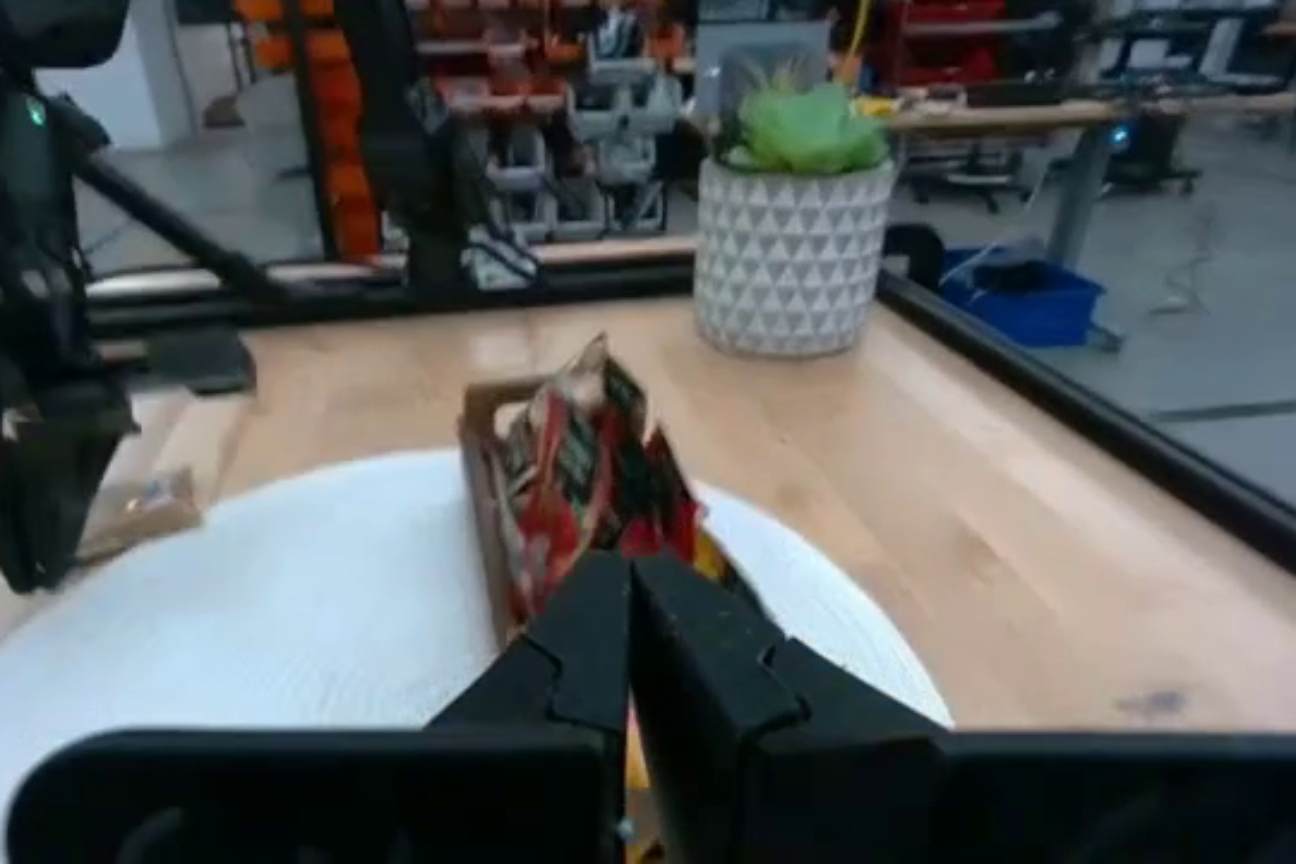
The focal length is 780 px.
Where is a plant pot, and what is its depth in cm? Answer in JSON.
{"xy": [793, 229], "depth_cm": 50.9}
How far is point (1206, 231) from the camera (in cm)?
350.8
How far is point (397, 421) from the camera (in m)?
0.493
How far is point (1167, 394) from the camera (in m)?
2.217
